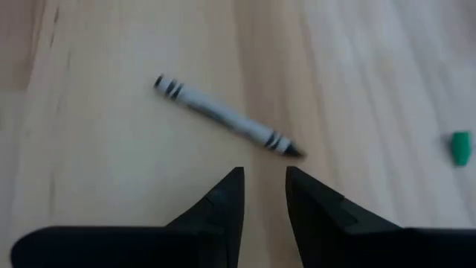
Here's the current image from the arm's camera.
If we only count the gripper's forward direction, how far is the silvery grey crayon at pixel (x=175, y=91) from the fingertips?
Answer: 3.4 centimetres
Which way is the silvery grey crayon from the gripper, left or right?
Answer: left
wrist camera: gripper needs up or down to point at the silvery grey crayon?
Answer: up
